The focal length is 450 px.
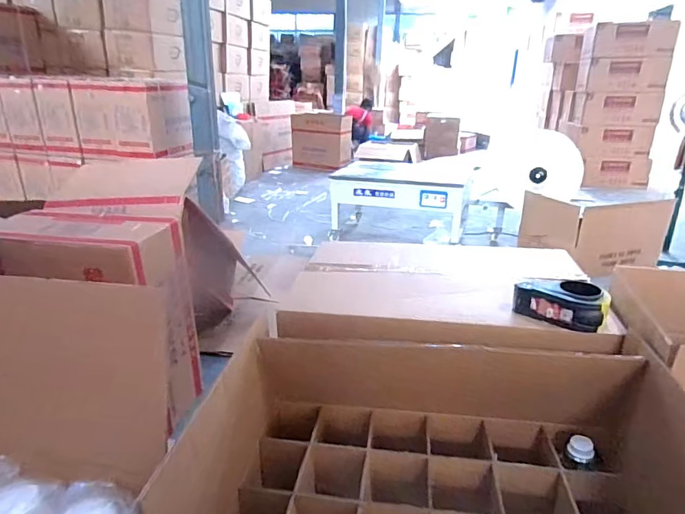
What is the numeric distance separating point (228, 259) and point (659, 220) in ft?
6.818

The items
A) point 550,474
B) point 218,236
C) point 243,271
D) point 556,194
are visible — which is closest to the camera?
point 550,474

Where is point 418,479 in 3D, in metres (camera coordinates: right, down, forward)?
(0.132, 0.391, 0.789)

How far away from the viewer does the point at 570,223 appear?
7.148 ft

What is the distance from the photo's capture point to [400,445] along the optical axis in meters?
0.915

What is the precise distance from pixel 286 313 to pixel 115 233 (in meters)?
0.697

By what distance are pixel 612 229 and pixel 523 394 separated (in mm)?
1634

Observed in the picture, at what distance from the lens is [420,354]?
980 mm

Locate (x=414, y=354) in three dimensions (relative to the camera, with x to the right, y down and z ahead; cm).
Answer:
(15.7, 21.2, 98.0)

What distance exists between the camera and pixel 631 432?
2.521ft

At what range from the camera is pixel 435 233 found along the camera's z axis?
2772 mm

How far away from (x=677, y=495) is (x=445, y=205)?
196.0cm

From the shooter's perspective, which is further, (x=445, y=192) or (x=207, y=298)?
(x=445, y=192)

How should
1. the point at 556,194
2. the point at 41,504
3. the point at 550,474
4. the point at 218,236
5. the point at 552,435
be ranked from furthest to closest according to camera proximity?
the point at 556,194
the point at 218,236
the point at 552,435
the point at 550,474
the point at 41,504

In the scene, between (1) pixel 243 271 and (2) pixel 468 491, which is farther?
(1) pixel 243 271

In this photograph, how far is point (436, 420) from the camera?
2.970 feet

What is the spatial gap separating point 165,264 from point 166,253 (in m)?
0.032

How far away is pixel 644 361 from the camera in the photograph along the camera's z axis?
72.1 centimetres

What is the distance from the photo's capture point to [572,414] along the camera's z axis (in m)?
0.855

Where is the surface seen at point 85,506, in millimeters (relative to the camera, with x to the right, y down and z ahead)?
(-325, 316, 569)

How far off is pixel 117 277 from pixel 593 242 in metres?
2.062

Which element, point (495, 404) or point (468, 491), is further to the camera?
point (495, 404)

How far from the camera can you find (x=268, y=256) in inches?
101.55
